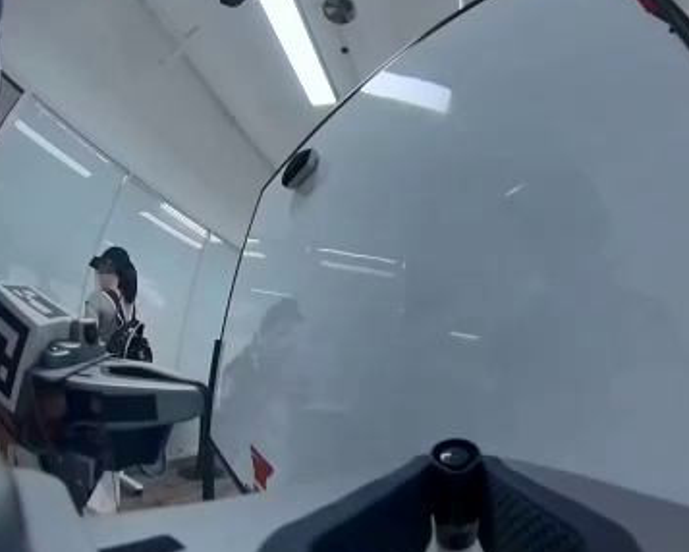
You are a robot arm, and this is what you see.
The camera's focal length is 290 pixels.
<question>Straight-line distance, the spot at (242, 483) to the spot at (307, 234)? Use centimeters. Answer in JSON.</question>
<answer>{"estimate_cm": 53.0}</answer>
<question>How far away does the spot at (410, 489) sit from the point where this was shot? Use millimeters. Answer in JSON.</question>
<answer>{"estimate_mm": 79}</answer>
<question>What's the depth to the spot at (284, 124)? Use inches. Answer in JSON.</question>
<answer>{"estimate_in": 121.7}</answer>
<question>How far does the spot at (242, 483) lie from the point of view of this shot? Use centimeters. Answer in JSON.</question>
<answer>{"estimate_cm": 55.7}</answer>
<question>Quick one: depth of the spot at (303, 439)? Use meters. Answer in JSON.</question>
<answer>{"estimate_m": 0.372}</answer>
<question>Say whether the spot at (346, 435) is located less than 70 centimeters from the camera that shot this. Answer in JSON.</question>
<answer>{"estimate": true}</answer>
